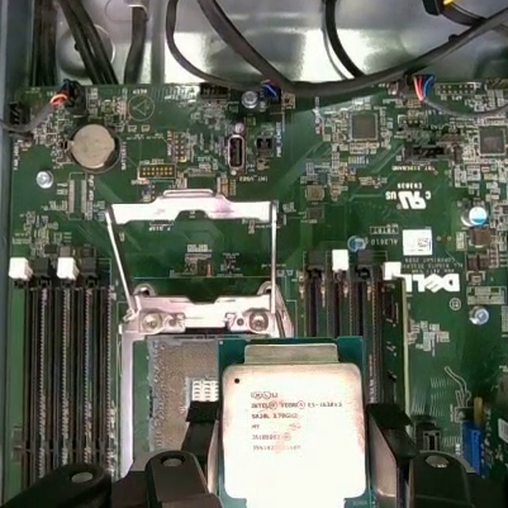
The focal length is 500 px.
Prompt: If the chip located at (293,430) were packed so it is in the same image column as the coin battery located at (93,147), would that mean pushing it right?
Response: no

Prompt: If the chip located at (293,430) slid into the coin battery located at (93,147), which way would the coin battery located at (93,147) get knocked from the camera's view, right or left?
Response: left

